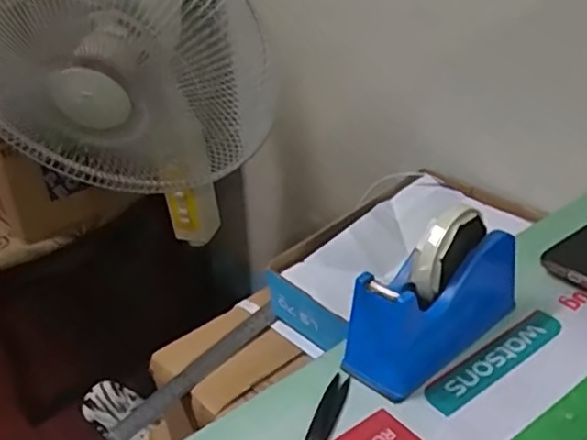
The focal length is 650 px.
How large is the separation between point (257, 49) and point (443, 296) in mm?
771

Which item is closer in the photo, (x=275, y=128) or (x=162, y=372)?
(x=162, y=372)

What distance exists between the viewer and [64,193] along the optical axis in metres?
1.10

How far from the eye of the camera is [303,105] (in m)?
1.28

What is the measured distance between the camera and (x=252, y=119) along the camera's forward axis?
1220 mm

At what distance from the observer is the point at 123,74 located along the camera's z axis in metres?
0.77

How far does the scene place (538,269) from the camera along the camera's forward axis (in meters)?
0.61

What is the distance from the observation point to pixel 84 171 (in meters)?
0.97

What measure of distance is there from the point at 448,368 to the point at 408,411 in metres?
0.06

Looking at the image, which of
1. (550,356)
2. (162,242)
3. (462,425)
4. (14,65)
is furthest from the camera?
(162,242)

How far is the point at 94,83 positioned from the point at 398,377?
0.49m

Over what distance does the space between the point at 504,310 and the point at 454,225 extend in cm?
11.7

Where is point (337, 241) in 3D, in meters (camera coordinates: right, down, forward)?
(0.054, 0.026, 0.786)

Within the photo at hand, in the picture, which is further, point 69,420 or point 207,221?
point 69,420

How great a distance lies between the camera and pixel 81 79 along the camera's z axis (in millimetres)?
739

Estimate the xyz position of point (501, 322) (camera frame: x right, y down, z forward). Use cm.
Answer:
(17.3, 8.5, 54.7)

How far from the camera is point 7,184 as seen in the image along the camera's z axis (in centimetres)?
106.2

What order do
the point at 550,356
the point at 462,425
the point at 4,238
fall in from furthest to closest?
the point at 4,238 → the point at 550,356 → the point at 462,425

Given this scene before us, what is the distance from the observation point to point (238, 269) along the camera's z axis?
1438mm

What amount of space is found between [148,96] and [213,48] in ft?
0.83

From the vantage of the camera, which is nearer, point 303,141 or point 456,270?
point 456,270

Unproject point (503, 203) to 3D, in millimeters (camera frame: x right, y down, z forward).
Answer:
(277, -22, 864)

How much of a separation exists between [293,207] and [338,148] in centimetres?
16.2
